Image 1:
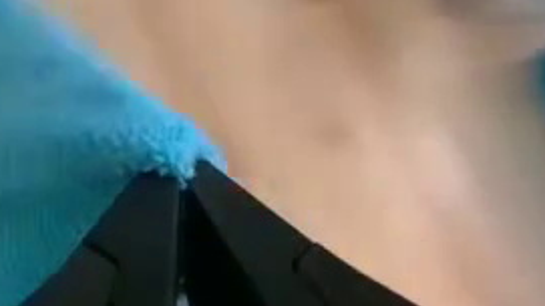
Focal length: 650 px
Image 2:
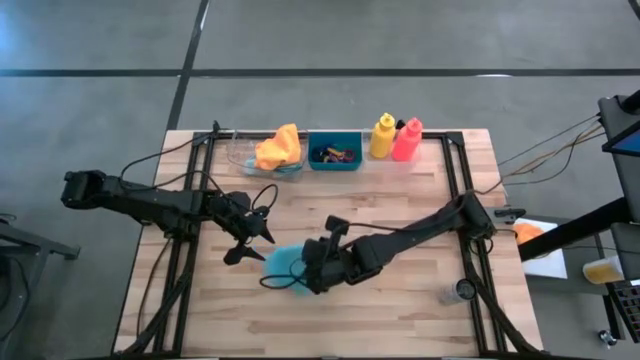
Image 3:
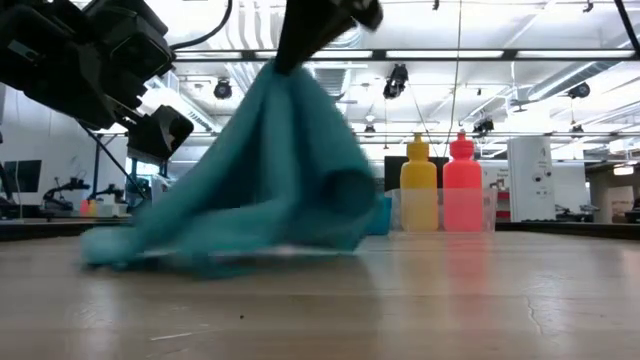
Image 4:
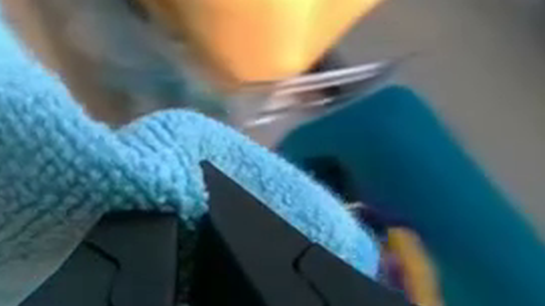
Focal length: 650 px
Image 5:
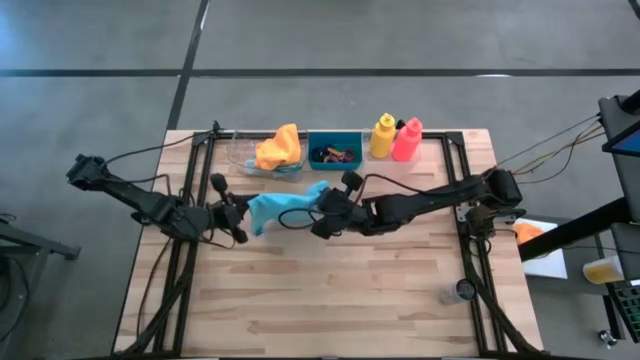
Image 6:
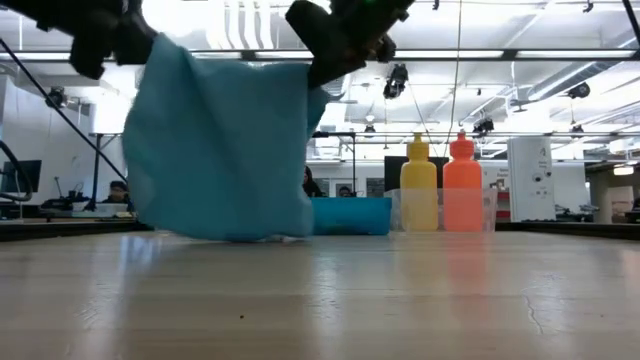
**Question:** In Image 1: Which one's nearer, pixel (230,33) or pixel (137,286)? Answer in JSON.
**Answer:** {"answer": "pixel (137,286)"}

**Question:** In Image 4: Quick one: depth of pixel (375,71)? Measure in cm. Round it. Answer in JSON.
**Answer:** {"answer_cm": 35}

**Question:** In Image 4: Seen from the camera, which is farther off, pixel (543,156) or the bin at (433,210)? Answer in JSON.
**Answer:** {"answer": "pixel (543,156)"}

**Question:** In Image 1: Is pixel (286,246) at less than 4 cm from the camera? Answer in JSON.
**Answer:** {"answer": false}

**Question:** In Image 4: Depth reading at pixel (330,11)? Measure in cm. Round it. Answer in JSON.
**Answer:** {"answer_cm": 37}

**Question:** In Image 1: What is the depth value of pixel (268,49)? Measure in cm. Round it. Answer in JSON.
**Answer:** {"answer_cm": 33}

